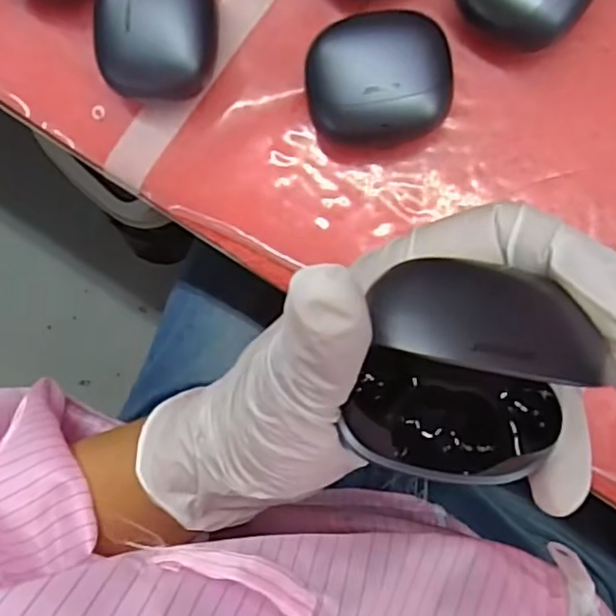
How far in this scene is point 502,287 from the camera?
15.1 cm

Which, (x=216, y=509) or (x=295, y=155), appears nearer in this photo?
(x=216, y=509)

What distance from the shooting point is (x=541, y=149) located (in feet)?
0.872

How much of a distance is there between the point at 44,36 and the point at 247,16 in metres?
0.095

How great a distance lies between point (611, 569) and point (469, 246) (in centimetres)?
33.3

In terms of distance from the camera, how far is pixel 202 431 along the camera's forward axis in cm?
20.1

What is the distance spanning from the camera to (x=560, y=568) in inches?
8.24

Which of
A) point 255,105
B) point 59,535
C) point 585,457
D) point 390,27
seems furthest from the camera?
point 255,105

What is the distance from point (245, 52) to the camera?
10.82 inches

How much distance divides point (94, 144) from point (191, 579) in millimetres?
203

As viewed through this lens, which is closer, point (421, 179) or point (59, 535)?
point (59, 535)

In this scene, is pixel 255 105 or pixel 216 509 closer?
pixel 216 509

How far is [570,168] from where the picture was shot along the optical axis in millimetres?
264

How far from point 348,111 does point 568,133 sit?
0.310ft

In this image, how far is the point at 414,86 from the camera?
0.244 metres

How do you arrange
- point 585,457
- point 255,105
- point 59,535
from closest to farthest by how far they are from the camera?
point 585,457 → point 59,535 → point 255,105

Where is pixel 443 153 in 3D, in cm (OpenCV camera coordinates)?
(5.7, -6.5, 26.6)

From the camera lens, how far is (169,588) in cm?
14.8

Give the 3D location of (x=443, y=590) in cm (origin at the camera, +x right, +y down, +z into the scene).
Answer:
(4.0, 8.2, 18.2)

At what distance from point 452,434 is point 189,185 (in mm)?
165

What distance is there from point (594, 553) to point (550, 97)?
11.28 inches

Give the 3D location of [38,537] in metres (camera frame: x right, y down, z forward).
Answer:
(-0.092, 0.078, 0.211)

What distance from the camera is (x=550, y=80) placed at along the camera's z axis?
0.265m
